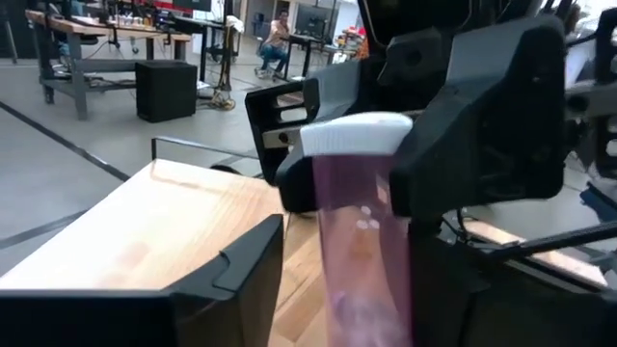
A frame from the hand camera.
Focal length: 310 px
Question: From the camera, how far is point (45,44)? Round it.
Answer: Approx. 297 centimetres

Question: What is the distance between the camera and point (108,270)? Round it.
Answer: Approx. 25 centimetres

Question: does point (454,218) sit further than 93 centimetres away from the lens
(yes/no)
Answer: No

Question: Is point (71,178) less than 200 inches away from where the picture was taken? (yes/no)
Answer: Yes

